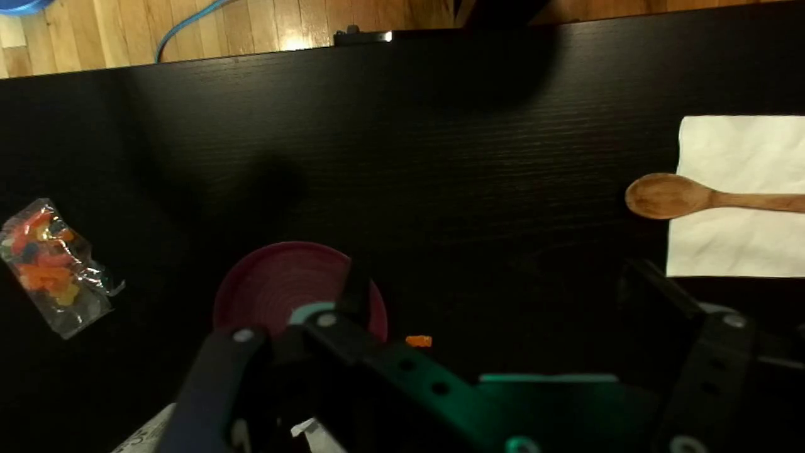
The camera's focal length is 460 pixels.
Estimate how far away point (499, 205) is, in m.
0.482
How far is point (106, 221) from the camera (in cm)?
49.8
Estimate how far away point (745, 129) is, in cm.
45.6
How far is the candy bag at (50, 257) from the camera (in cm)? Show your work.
True size ≈ 14.1 cm
Endpoints: (16, 214), (98, 318)
Apparent size = √((98 − 16)² + (318 − 214)²) = 132 px
Depth = focal length × true size ÷ apparent size = 460 × 14.1 ÷ 132 = 49.1 cm
